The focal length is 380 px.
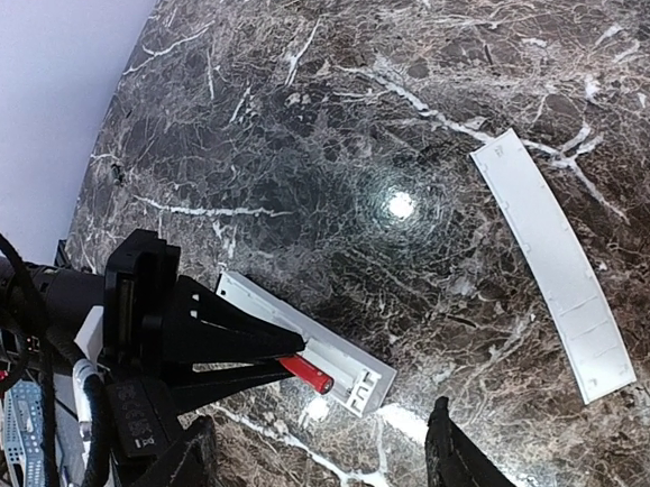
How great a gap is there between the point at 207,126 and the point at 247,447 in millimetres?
307

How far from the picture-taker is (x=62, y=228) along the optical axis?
643 mm

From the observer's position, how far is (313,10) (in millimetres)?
309

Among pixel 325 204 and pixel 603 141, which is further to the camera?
pixel 325 204

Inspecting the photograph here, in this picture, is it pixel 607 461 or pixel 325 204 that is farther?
pixel 325 204

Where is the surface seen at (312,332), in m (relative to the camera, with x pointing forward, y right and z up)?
(0.231, -0.007, -0.055)

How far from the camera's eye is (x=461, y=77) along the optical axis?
8.56 inches

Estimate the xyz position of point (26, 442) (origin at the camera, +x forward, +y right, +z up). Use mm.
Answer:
(504, -561, -378)

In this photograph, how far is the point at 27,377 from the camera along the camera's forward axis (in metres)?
0.62

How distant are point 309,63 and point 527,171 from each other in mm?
201

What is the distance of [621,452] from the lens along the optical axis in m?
0.13

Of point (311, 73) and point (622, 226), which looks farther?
point (311, 73)

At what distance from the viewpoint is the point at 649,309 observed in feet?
0.46

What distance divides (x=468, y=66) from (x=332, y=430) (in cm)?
25.1

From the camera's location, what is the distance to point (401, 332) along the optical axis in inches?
8.61

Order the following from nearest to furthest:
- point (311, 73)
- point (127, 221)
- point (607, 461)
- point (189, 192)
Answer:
point (607, 461), point (311, 73), point (189, 192), point (127, 221)

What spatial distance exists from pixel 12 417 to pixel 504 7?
3.564 feet

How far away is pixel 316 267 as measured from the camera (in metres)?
0.26

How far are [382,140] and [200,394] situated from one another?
188 mm

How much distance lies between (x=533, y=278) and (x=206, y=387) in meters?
0.17

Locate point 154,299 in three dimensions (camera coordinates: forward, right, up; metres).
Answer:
(0.169, -0.081, -0.026)

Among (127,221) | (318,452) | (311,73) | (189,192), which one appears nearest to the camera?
(318,452)

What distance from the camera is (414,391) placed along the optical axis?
207 millimetres
